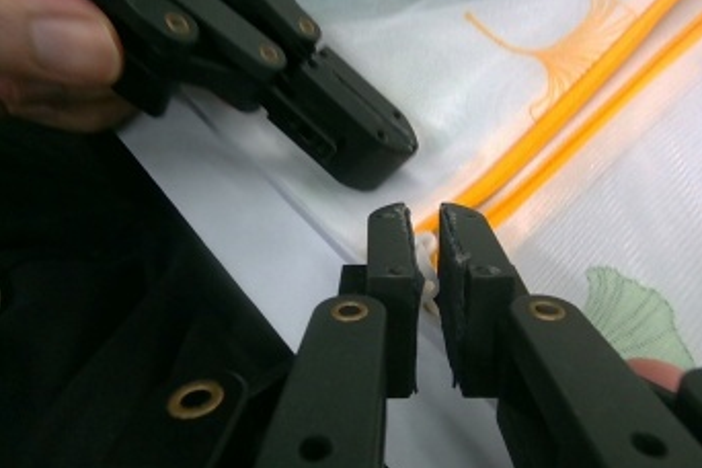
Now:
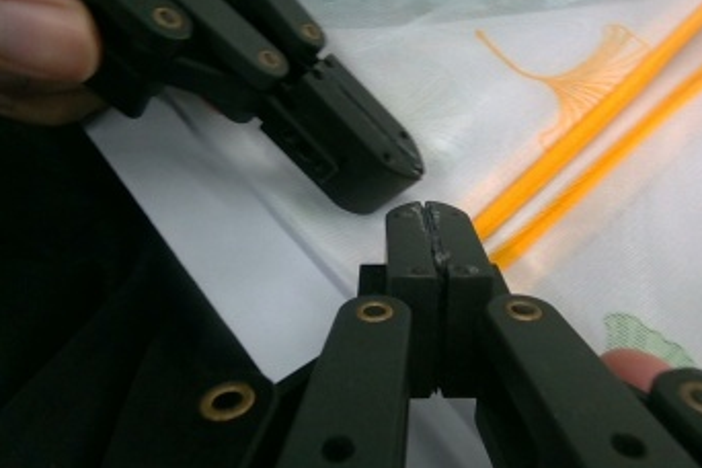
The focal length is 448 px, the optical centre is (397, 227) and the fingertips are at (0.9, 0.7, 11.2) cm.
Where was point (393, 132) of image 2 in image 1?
[386, 112]
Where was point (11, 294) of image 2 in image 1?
[65, 291]
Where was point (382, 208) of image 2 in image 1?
[382, 184]
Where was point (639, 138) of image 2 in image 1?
[623, 103]
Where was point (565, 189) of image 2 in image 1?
[551, 155]
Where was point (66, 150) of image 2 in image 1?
[104, 158]
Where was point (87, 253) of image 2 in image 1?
[128, 251]
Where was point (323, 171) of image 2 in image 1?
[324, 152]
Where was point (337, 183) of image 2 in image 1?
[338, 162]
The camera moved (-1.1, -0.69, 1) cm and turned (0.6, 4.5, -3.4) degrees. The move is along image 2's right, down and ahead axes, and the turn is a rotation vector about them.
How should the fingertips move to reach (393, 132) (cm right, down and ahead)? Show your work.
Same point in image 1: (386, 112)
Lens distortion: small
With the camera's turn undone = (386, 112) rotated by (-0.6, -4.5, 3.4) degrees = (357, 115)
Parallax in x = 357 - 393 = -36 px
Pixels from centre = 357 - 397 = -40 px
Depth = (focal length * move right - pixels from centre * move ahead) / parallax = (448 * (-1.1) - (-40) * 1) / (-36) = (-492.8 - (-40)) / (-36) = -452.8 / (-36) = 12.6 cm
Right of the camera = (x - centre x) * depth / focal length = (393 - 397) * 12.6 / 448 = -0.1 cm
Down from the camera = (y - centre y) * depth / focal length = (132 - 227) * 12.6 / 448 = -2.7 cm
From the fingertips = (right, down, depth) - fingertips = (-0.1, -2.7, 12.6) - (0.9, 0.7, 11.2) = (-1.0, -3.4, 1.4) cm
Between the fingers? no
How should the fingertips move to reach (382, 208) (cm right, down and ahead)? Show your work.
Same point in image 1: (382, 184)
Lens distortion: small
With the camera's turn undone = (382, 184) rotated by (-0.6, -4.5, 3.4) degrees = (349, 187)
Parallax in x = 349 - 382 = -33 px
Pixels from centre = 349 - 397 = -48 px
Depth = (focal length * move right - pixels from centre * move ahead) / parallax = (448 * (-1.1) - (-48) * 1) / (-33) = (-492.8 - (-48)) / (-33) = -444.8 / (-33) = 13.5 cm
Right of the camera = (x - centre x) * depth / focal length = (382 - 397) * 13.5 / 448 = -0.5 cm
Down from the camera = (y - centre y) * depth / focal length = (208 - 227) * 13.5 / 448 = -0.6 cm
From the fingertips = (right, down, depth) - fingertips = (-0.5, -0.6, 13.5) - (0.9, 0.7, 11.2) = (-1.4, -1.3, 2.3) cm
Between the fingers? no
